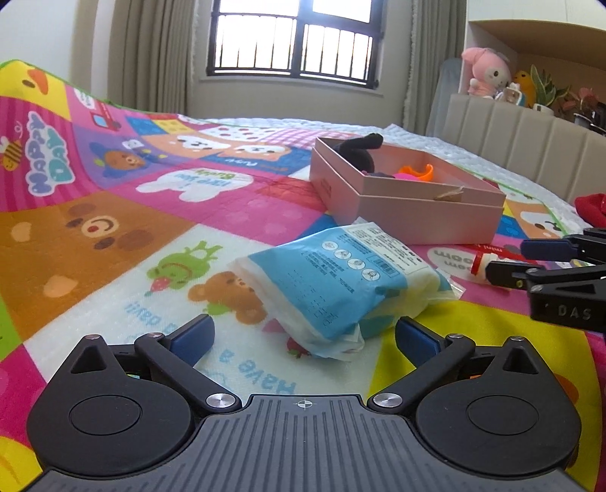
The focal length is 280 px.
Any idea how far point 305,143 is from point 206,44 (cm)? 170.2
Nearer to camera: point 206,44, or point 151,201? point 151,201
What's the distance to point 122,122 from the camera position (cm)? 50.2
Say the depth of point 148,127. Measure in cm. 57.0
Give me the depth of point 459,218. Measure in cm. 26.6
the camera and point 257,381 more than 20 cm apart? No
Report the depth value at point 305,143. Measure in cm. 62.2
